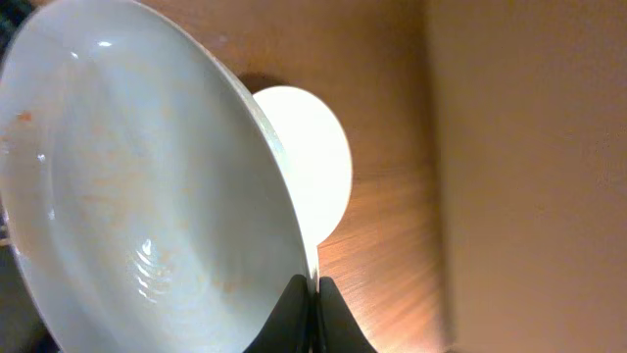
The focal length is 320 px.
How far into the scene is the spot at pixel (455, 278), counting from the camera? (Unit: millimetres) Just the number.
646
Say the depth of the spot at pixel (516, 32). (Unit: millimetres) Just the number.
527
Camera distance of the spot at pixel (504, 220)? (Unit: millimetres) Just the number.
570
